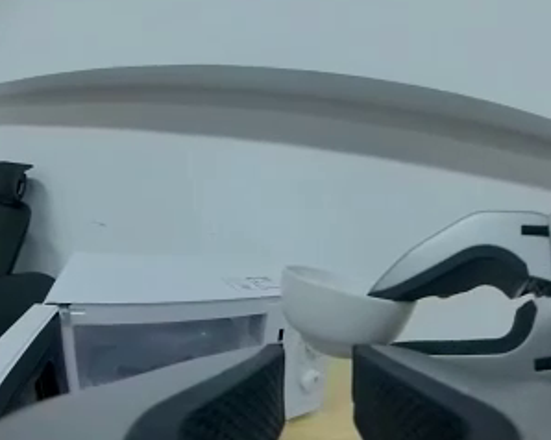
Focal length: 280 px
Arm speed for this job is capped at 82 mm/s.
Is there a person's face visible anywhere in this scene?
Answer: No, there is no face in view.
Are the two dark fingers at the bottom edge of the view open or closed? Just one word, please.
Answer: Open
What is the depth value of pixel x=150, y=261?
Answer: roughly 0.571 m
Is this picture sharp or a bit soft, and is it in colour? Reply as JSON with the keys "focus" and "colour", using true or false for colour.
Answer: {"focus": "a bit soft", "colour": true}
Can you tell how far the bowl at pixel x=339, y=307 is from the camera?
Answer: roughly 0.157 m
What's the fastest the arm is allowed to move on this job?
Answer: 82 mm/s
